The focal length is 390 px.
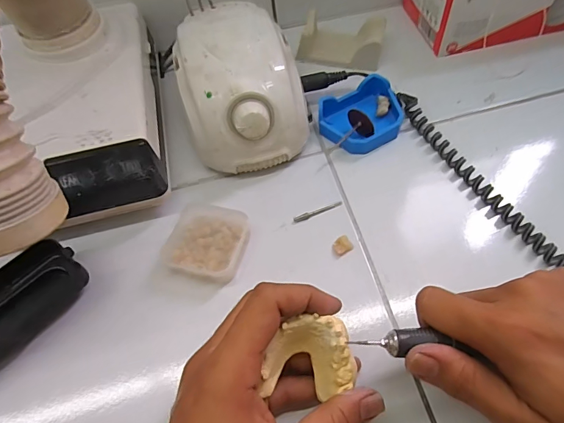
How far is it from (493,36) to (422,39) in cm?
8.6

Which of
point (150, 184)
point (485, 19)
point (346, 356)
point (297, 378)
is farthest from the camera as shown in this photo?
point (485, 19)

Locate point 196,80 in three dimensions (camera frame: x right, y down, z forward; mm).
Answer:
(-69, -106, 326)

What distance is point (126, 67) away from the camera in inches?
13.61

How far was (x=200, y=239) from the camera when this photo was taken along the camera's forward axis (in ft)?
1.051

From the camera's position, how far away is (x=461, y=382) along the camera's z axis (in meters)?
0.199

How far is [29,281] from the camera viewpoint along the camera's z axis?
32.2cm

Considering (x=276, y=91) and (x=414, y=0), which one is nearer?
(x=276, y=91)

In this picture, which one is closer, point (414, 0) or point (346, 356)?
point (346, 356)

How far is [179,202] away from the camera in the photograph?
35.4 cm

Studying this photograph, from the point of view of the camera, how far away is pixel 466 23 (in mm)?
384

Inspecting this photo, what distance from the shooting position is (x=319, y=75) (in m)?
0.375

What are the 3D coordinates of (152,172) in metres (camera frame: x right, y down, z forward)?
(-0.097, -0.030, 0.308)

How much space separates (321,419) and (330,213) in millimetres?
163

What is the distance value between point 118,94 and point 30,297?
172 mm

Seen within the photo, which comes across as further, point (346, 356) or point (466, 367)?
point (346, 356)

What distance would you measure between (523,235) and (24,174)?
1.089 ft

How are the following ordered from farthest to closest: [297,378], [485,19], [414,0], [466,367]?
[414,0], [485,19], [297,378], [466,367]

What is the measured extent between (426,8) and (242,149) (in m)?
0.262

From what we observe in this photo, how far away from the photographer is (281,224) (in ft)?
1.074

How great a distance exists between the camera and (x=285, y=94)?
32.4 cm

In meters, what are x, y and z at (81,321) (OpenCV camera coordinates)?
(-0.156, 0.086, 0.324)

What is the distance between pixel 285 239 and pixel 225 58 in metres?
0.154
